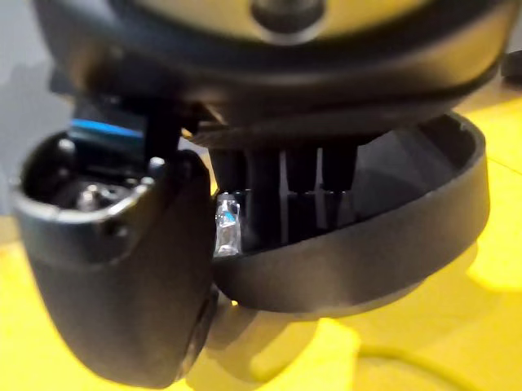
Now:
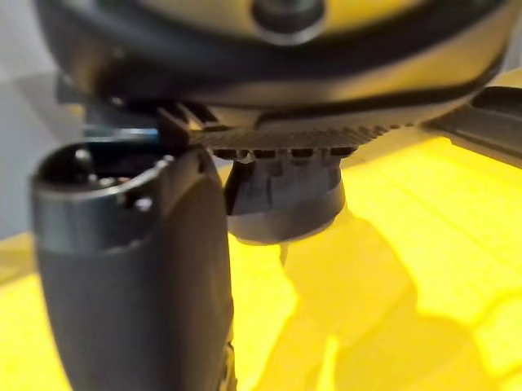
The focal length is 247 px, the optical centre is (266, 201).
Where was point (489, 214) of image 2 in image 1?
out of view
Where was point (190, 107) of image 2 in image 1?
on the gripper
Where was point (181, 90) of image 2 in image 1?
on the gripper
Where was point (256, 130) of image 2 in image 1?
on the gripper
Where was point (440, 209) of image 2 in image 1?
out of view
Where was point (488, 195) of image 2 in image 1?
out of view
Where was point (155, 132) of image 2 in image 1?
moved
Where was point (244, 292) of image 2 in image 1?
hidden
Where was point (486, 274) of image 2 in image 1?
out of view
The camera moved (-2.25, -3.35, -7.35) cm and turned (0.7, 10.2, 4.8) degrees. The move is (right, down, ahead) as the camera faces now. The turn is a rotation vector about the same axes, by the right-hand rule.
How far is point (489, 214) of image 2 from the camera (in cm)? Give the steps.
In image 1: out of view, so can't triangulate
Estimated depth ≈ 19.7 cm
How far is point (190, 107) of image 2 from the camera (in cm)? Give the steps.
In image 1: it moves with the camera, so can't triangulate
Estimated depth ≈ 5.4 cm
